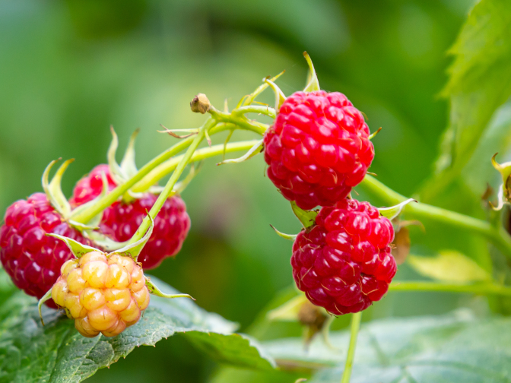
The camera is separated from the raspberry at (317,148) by 175 millimeters.
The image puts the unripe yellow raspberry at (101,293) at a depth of 179 millimeters.
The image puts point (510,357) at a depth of 224 millimeters.
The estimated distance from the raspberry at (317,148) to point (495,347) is 71 millimeters.
